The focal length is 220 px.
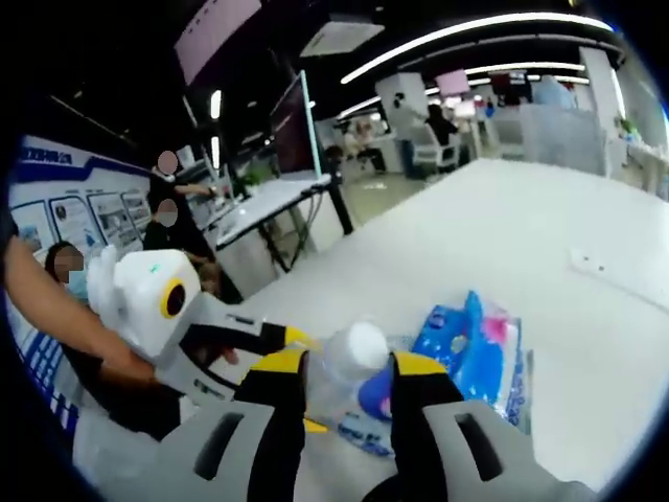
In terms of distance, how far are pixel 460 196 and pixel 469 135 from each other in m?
2.636

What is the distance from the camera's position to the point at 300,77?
343 mm

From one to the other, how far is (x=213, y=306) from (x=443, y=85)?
3717 millimetres

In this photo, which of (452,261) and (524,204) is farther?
(524,204)

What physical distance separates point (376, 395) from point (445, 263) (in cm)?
22.5

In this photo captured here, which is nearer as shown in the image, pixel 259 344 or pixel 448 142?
pixel 259 344

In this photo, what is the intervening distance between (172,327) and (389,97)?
5.770m

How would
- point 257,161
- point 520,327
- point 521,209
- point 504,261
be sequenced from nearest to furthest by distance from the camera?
1. point 520,327
2. point 504,261
3. point 521,209
4. point 257,161

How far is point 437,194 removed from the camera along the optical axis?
0.560m

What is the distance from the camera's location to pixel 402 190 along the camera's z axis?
123.20 inches

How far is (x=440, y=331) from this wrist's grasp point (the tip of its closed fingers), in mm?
112

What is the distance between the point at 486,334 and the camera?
0.165m

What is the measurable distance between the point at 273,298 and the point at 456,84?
348.4 cm

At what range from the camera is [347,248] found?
469 mm

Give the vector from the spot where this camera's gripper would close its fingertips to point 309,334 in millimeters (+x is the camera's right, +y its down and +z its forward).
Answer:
(-59, 56, 164)

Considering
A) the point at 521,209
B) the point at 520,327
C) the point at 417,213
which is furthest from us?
the point at 417,213

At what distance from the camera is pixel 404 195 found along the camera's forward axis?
2955mm

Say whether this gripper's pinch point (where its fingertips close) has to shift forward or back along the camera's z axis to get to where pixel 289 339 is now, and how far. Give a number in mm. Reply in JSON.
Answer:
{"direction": "forward", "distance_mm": 44}

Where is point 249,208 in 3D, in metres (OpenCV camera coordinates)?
(-0.242, -0.116, 0.518)

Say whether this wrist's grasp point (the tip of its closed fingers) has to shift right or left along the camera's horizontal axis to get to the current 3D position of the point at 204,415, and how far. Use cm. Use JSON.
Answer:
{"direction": "left", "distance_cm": 5.5}

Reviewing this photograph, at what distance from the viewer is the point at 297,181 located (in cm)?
54.0

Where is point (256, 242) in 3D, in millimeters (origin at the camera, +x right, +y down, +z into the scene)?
(-670, -91, 1595)

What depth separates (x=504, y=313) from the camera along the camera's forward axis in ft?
0.642

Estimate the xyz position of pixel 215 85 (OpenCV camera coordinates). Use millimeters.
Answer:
(-2084, -2735, 2328)

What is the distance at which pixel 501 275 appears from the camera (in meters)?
0.249

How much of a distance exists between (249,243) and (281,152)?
1.128 metres

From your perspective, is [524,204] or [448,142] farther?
[448,142]
